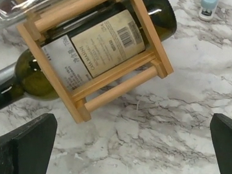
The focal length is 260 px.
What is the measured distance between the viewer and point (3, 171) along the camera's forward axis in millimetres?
98

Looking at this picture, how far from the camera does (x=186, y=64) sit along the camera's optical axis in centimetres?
48.3

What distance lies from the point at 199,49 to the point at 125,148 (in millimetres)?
230

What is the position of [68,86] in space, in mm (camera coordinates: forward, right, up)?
(329, -57, 1)

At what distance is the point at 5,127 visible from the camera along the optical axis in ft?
1.644

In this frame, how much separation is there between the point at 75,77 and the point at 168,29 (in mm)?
132

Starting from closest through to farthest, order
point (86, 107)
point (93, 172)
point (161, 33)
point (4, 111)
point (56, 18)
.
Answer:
1. point (56, 18)
2. point (86, 107)
3. point (161, 33)
4. point (93, 172)
5. point (4, 111)

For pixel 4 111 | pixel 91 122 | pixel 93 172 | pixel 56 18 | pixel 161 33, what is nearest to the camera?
pixel 56 18

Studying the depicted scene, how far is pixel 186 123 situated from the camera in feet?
1.443

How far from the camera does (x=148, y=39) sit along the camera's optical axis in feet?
1.028

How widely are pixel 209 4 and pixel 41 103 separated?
1.179 ft

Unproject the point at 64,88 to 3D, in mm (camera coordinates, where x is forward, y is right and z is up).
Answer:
(301, -56, -2)

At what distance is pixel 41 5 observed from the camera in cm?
31.3

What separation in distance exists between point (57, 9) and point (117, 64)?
0.327 feet

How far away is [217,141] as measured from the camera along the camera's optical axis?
132 millimetres

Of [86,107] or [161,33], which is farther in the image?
[161,33]

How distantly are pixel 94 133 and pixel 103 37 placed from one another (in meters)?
0.203

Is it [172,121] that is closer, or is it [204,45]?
[172,121]

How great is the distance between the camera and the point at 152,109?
0.461 m

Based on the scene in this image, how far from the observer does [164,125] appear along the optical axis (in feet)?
1.466

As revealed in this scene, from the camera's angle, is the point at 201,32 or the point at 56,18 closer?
the point at 56,18

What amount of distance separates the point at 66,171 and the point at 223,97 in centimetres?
29.5

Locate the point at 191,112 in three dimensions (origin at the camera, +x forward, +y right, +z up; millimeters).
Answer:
(446, 131, -45)
